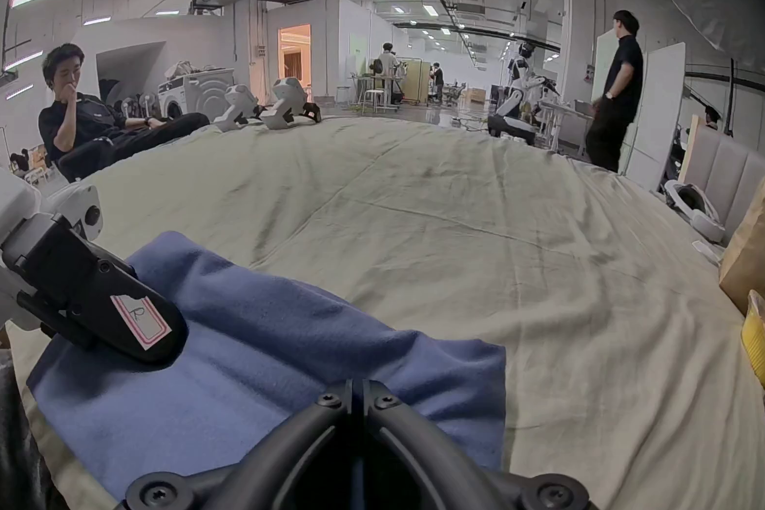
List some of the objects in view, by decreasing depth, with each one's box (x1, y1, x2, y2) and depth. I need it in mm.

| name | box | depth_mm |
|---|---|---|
| white chair | [361, 89, 385, 114] | 4811 |
| blue cloth | [29, 232, 505, 500] | 139 |

